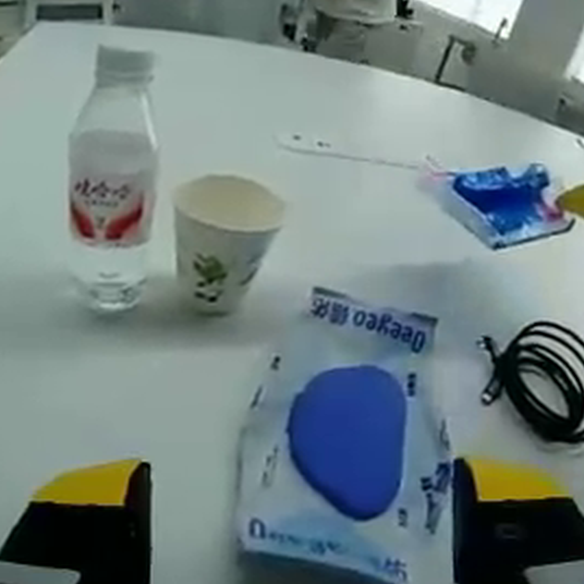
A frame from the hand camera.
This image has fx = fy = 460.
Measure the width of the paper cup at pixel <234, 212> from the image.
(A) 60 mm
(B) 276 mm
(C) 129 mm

(A) 60 mm

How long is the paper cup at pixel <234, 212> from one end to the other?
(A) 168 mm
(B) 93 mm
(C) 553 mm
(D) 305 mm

(B) 93 mm

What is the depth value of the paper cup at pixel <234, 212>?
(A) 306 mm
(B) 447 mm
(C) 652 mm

(A) 306 mm

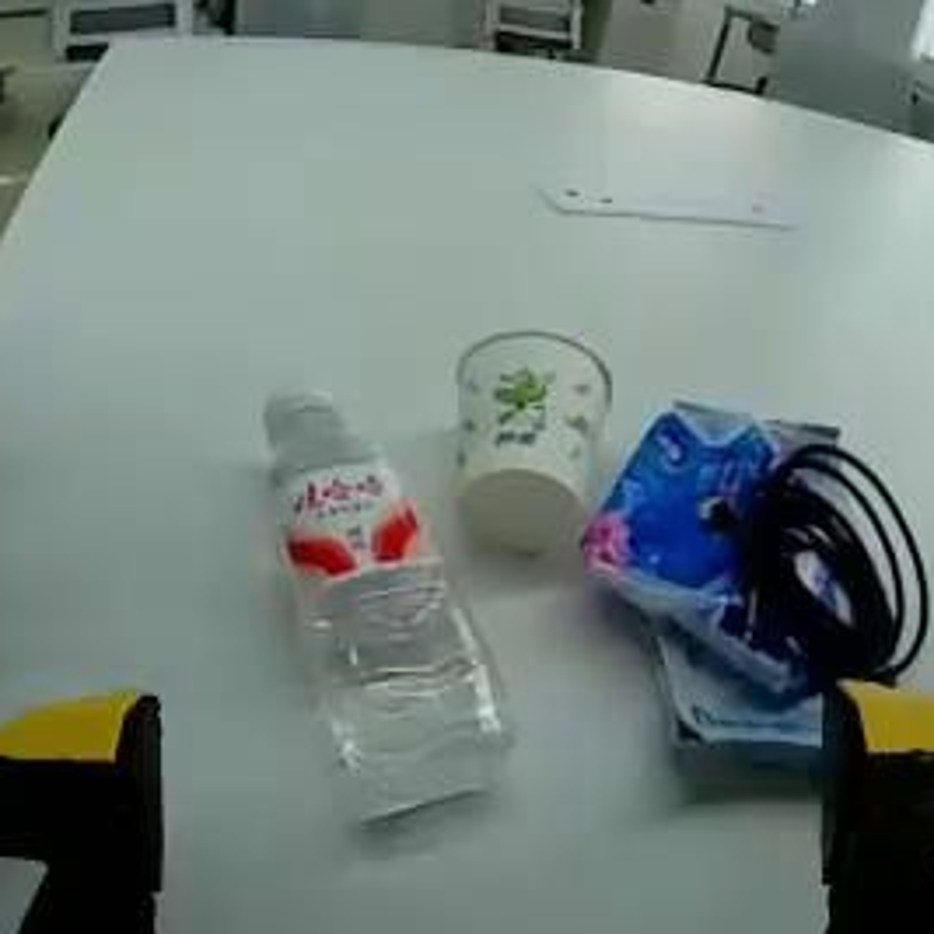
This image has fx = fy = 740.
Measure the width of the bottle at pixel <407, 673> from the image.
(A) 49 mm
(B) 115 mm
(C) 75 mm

(A) 49 mm

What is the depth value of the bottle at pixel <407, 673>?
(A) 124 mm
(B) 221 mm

(B) 221 mm

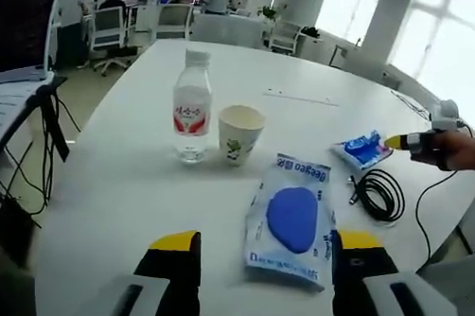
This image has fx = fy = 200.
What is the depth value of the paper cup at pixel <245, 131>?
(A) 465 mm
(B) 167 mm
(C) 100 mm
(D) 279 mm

(D) 279 mm

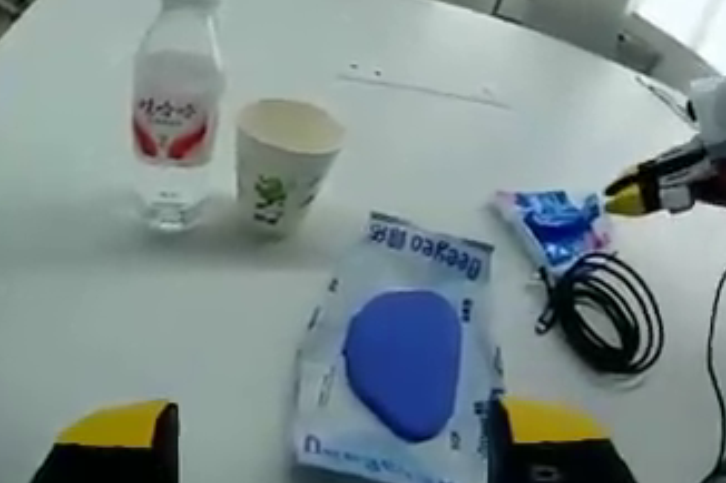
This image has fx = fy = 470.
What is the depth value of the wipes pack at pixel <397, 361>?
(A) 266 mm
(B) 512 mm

(A) 266 mm

